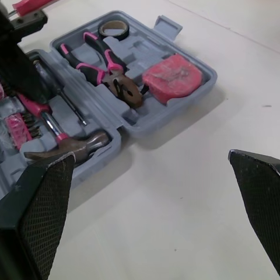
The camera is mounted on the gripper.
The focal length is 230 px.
Prompt: I'm checking: the spot at pixel (149, 240) further than 0.1 m from the camera? True or false?
Response: True.

Prompt: Depth check: which is nearer the camera, the spot at pixel (79, 178) or the open tool case @ (208, 74)?
Response: spot at pixel (79, 178)

Prompt: is the camera less than 0.5 m away from the pliers @ (115, 60)
True or false?
Response: True.

Prompt: Tell me the distance between the camera and the spot at pixel (105, 136). Measure in m. Number only.
Response: 0.218

Prompt: Give the depth of the spot at pixel (183, 137) relative to the camera. Measure in m. Number only.
Response: 0.234

